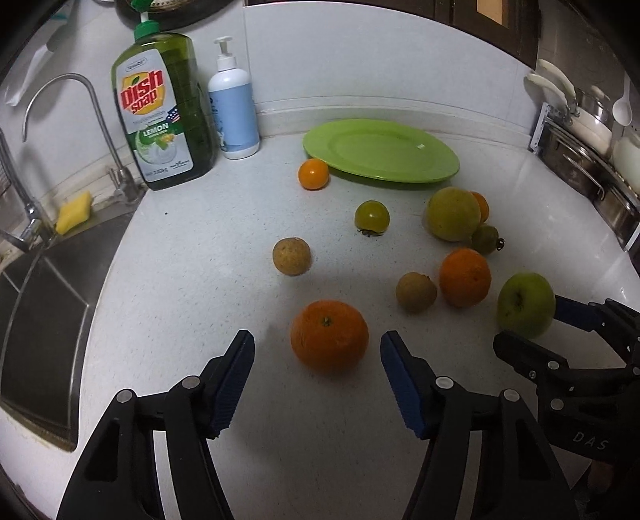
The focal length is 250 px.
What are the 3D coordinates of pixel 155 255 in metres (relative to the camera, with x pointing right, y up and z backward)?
(-0.158, 0.016, -0.203)

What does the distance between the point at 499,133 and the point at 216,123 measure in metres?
0.616

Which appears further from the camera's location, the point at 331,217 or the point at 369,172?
the point at 369,172

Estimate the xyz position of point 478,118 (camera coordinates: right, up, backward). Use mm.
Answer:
(365, 346, -385)

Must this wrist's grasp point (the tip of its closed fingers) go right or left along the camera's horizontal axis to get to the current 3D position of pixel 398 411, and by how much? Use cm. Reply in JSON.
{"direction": "right", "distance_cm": 4.7}

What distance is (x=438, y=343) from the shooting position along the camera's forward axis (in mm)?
145

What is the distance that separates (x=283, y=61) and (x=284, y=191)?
24.8 centimetres

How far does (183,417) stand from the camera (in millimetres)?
54

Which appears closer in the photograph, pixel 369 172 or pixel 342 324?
pixel 342 324

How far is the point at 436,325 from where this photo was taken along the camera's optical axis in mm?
153

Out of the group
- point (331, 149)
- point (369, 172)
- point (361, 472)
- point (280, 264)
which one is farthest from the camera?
point (331, 149)

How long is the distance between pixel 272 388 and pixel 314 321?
51 mm

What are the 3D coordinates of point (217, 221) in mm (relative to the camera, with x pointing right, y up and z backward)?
(-99, 50, -228)

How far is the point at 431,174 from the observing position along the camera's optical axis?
251 millimetres

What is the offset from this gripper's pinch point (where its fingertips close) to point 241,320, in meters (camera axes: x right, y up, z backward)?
(-0.051, 0.002, -0.030)

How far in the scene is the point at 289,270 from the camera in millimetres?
172

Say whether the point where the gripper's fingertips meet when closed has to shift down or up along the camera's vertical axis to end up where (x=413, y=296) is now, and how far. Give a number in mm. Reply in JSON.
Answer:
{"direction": "up", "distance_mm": 19}

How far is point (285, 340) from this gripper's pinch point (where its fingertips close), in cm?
3.0

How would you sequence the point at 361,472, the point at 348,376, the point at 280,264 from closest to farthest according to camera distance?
the point at 361,472, the point at 348,376, the point at 280,264

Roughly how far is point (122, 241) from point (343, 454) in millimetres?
300

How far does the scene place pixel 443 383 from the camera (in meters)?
0.069

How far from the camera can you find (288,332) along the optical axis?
15.5 cm

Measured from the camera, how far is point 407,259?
191mm

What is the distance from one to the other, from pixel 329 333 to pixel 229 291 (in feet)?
0.304

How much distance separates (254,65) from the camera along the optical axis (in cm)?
27.6

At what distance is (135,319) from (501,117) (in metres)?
0.769

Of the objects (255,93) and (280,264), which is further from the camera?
(255,93)
